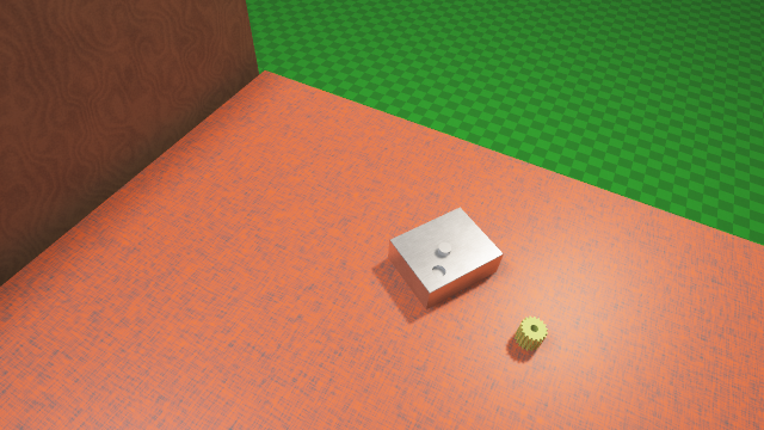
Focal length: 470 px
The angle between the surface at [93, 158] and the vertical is 0°.
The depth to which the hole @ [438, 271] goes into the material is 4 mm.
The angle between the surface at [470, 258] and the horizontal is 0°.
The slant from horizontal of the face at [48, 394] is 0°.
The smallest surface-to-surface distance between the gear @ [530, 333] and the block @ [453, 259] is 63 mm.
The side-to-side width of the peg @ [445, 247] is 13 mm.
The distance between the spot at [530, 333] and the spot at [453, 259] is 100 mm.
